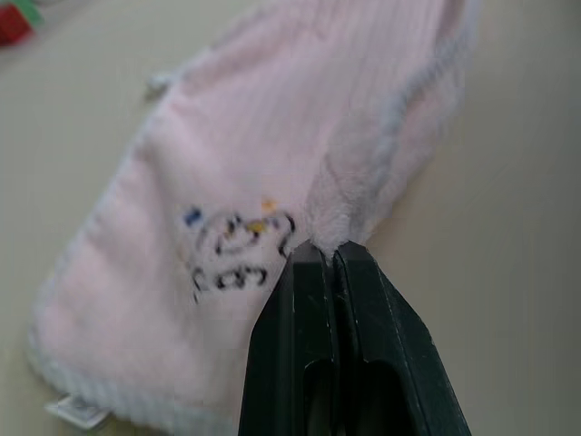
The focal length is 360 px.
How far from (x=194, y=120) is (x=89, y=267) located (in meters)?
0.099

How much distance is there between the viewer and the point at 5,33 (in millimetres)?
460

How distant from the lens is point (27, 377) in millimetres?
141

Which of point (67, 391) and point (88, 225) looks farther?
point (88, 225)

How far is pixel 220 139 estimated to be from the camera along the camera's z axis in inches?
7.62

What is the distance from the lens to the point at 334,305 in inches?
2.76

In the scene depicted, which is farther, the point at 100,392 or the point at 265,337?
the point at 100,392

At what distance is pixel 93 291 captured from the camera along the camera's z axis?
0.508ft

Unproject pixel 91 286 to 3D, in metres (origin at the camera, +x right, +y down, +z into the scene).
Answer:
(-0.088, 0.030, 0.157)

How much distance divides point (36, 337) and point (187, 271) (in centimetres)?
7.3

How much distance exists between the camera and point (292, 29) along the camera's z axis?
0.758 ft

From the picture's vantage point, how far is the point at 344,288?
6.9 centimetres

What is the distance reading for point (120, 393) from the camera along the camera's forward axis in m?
0.119

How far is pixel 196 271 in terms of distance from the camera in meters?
0.138

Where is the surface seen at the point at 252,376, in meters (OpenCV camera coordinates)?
(-0.006, 0.026, 0.058)

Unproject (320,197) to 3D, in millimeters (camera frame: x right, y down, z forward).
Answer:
(8, -5, 90)

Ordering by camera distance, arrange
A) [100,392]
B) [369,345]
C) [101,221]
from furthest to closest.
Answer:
[101,221] → [100,392] → [369,345]

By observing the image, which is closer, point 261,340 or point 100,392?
point 261,340

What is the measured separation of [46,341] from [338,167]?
14.0 cm

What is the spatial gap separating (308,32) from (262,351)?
21.9cm

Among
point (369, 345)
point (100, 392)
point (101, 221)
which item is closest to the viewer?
point (369, 345)

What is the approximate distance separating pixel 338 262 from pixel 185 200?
0.109 m
